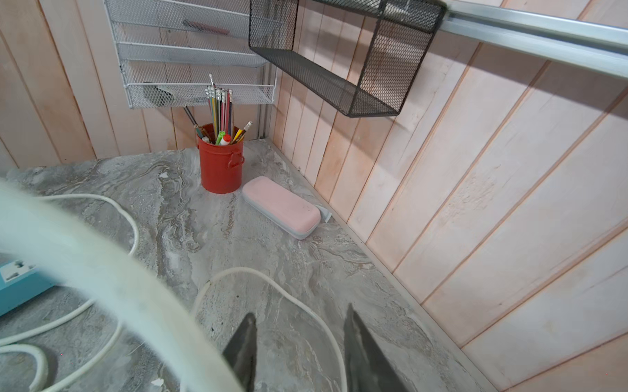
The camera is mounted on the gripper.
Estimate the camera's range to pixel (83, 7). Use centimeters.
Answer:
The depth of pixel (83, 7) is 41.1 cm.
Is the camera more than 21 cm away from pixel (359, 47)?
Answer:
Yes
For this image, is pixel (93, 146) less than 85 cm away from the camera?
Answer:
Yes
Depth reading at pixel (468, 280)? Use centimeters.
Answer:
From the lens, pixel (468, 280) is about 37.4 cm away.
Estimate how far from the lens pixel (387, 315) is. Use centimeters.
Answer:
Pixel (387, 315) lies at roughly 39.6 cm from the camera.
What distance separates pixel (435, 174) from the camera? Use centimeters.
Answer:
The estimated depth of pixel (435, 174) from the camera is 38.4 cm.
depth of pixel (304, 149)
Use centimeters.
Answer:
In this image, the depth of pixel (304, 149) is roughly 64.3 cm.
